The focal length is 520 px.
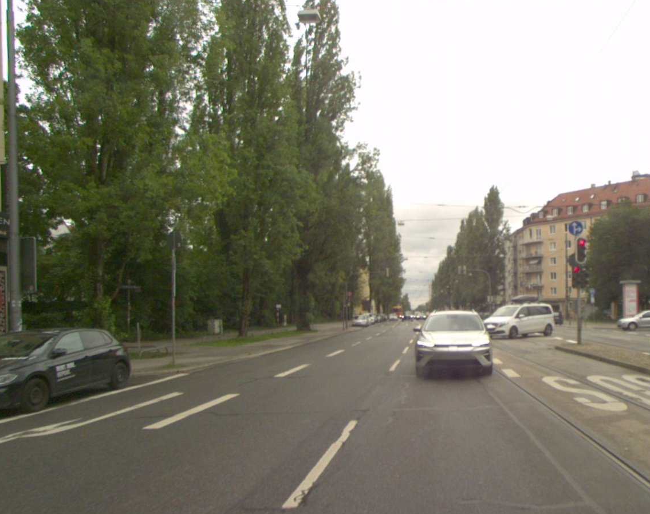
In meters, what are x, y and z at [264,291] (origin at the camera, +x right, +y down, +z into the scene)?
(-5.00, 3.51, 52.06)

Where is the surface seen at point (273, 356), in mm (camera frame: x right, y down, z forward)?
(-1851, 4154, 22189)

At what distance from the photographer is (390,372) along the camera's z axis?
13576 mm

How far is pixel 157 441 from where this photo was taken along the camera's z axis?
7.62 m

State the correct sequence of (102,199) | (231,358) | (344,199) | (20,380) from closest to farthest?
1. (20,380)
2. (102,199)
3. (231,358)
4. (344,199)

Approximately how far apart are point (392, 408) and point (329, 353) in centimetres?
1283

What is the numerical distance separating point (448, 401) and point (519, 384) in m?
2.27

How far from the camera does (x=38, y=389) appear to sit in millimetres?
10305

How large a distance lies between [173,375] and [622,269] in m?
47.6

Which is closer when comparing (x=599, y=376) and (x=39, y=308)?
(x=599, y=376)

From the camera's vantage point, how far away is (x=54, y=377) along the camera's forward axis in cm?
1068

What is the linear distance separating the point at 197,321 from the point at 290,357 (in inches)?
813

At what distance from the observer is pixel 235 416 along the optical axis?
9.12 metres

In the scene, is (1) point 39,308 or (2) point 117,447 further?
(1) point 39,308

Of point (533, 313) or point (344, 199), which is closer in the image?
point (533, 313)

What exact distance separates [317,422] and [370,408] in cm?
119

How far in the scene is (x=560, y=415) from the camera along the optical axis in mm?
7117

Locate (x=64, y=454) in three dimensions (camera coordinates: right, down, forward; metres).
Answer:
(-3.21, 2.57, 7.37)

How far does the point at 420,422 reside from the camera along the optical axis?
7474mm

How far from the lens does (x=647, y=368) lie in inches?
432

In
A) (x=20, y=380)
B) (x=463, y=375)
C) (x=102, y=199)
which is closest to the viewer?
(x=20, y=380)

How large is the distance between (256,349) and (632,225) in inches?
1904

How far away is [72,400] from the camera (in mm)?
12189
